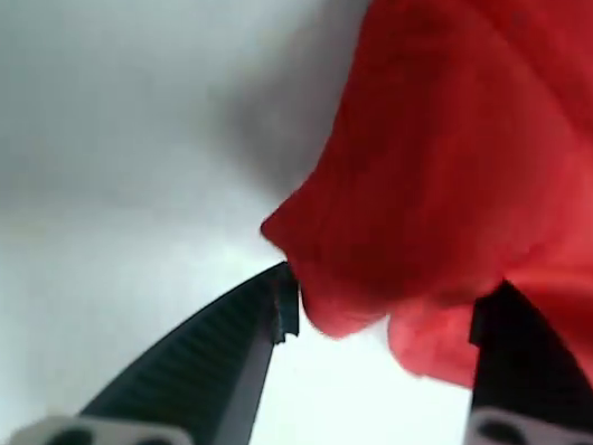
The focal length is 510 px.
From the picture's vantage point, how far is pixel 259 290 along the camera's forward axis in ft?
0.40

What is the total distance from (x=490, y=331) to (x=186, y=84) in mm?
90

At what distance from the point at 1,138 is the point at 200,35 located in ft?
0.19

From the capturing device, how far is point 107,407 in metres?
0.08

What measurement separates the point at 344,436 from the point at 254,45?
135mm

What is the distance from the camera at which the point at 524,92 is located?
112 mm

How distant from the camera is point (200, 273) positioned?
0.15 metres

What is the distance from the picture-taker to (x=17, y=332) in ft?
0.53

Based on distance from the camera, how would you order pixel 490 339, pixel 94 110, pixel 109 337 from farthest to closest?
pixel 109 337, pixel 94 110, pixel 490 339

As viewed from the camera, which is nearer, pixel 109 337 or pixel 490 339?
pixel 490 339

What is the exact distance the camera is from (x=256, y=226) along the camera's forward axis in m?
0.14

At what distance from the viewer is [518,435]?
75mm

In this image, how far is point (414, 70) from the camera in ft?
0.36

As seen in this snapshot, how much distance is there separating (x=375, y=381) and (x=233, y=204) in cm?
7.8

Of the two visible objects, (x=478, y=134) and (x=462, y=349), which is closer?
(x=478, y=134)

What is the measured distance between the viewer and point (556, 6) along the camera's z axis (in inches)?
4.13

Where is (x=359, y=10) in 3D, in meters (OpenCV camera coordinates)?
(0.015, -0.049, 0.115)

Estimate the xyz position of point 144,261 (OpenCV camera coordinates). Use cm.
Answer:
(-4.4, 1.1, 14.9)

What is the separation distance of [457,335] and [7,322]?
0.14 m

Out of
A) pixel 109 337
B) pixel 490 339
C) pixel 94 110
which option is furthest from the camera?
pixel 109 337

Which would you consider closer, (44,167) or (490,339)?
(490,339)

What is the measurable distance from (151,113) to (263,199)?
36mm

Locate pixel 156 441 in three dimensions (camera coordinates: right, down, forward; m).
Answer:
(-0.020, 0.031, 0.076)
